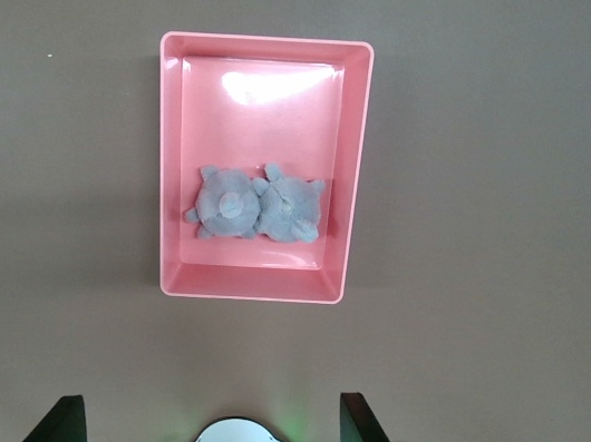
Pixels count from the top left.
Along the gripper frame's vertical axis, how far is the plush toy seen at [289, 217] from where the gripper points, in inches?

The gripper should go 1.9 inches up.

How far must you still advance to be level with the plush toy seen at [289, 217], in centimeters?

Roughly 40.7 centimeters.

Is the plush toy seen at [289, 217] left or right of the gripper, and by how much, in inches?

Best guess: 3.1 inches to the right.

